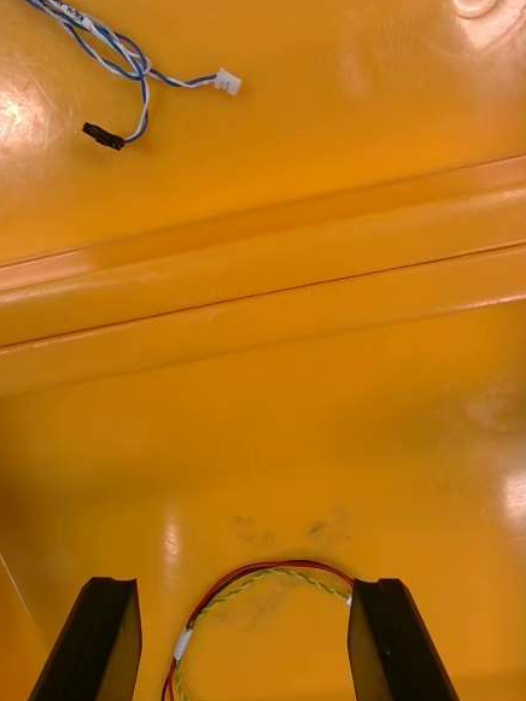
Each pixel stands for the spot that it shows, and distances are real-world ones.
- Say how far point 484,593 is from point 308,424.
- I'd say 5.2 in.
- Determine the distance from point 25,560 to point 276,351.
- Around 6.7 in.
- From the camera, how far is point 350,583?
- It's 9.3 in away.
